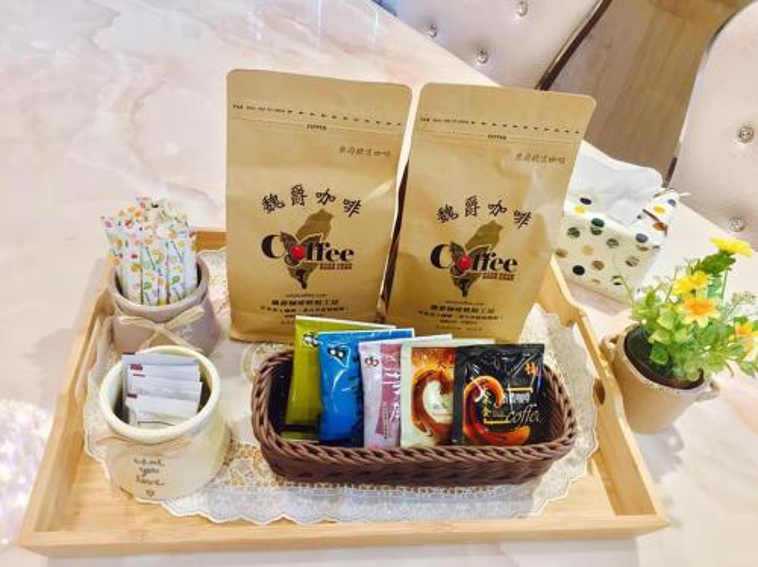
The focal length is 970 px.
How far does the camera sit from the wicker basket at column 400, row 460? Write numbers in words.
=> Seventy-four centimetres
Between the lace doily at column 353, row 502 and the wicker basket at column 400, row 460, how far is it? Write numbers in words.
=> Six centimetres
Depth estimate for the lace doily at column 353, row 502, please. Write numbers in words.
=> Seventy-seven centimetres
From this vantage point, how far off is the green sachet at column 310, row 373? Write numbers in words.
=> Seventy-eight centimetres
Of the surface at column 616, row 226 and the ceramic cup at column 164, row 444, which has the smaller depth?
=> The ceramic cup at column 164, row 444
